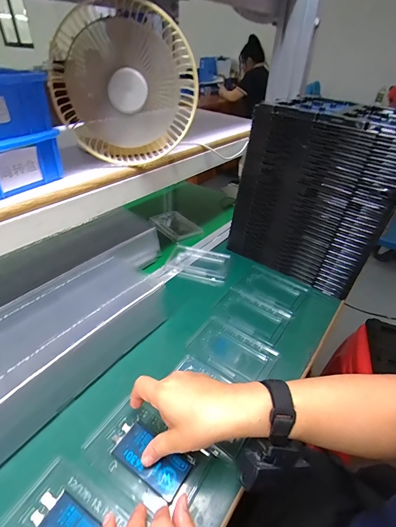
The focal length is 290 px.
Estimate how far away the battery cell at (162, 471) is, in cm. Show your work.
Opposite edges: (122, 438), (182, 483)
True span ≈ 8.7 cm
Span in pixels = √((182 − 122)² + (483 − 438)²) = 75 px
Distance from the camera = focal length × true span / span in pixels = 290 × 8.7 / 75 = 33.6 cm
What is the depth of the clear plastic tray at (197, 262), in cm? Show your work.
Opposite edges: (167, 259), (228, 272)
True span ≈ 13.5 cm
Span in pixels = √((228 − 167)² + (272 − 259)²) = 62 px
Distance from the camera = focal length × true span / span in pixels = 290 × 13.5 / 62 = 63.1 cm
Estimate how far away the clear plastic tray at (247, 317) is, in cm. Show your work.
Opposite edges: (221, 298), (282, 333)
True span ≈ 12.7 cm
Span in pixels = √((282 − 221)² + (333 − 298)²) = 70 px
Distance from the camera = focal length × true span / span in pixels = 290 × 12.7 / 70 = 52.6 cm
